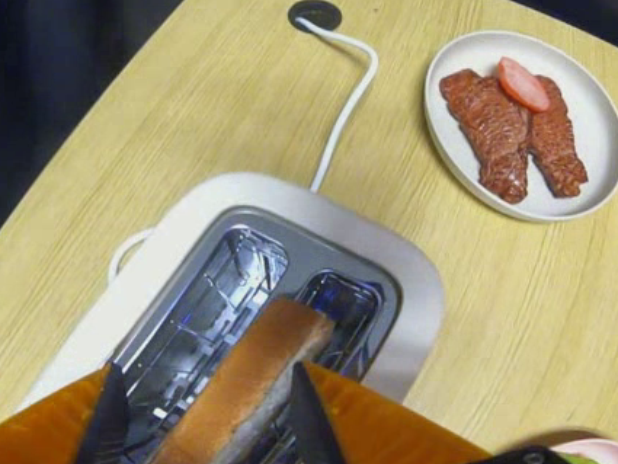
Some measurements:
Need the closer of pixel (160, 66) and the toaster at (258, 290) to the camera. the toaster at (258, 290)
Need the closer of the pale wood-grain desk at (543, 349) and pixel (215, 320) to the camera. pixel (215, 320)
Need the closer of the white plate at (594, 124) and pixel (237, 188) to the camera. pixel (237, 188)
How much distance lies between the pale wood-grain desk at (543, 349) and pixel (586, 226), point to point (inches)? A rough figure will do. about 5 in
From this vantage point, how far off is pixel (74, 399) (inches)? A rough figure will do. about 5 in
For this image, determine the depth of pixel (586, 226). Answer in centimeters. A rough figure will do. about 37 cm
